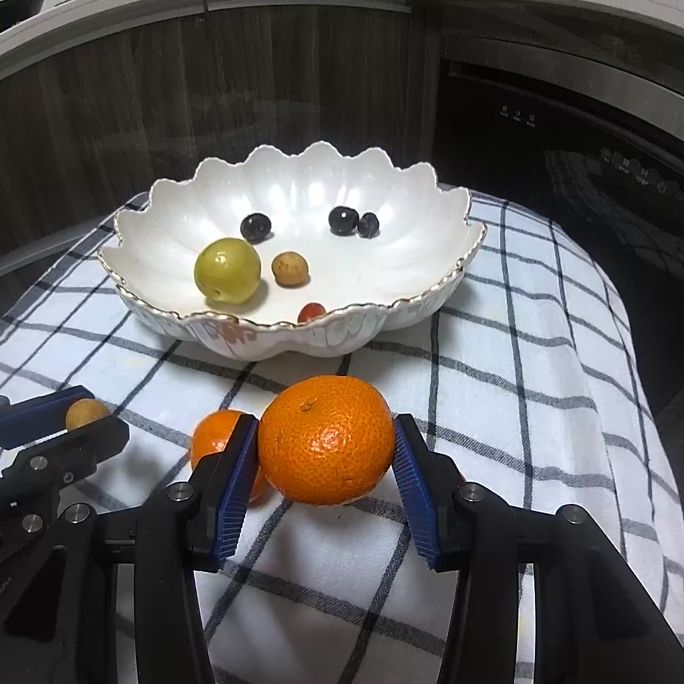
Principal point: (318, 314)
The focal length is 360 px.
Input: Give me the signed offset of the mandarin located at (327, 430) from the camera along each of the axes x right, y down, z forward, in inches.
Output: 0.0, 1.2, 3.9
